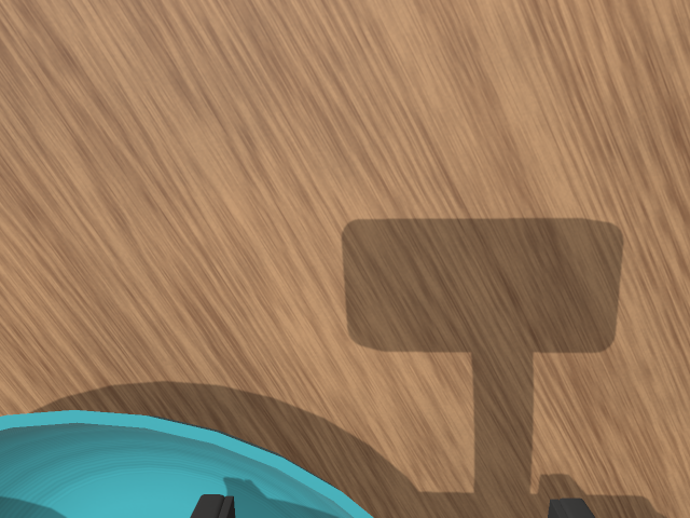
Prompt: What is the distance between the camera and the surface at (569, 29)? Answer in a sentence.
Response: I'd say 4.2 inches.

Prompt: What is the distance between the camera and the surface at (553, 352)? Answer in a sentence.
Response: I'd say 5.0 inches.

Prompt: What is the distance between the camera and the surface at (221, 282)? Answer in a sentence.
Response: I'd say 4.9 inches.

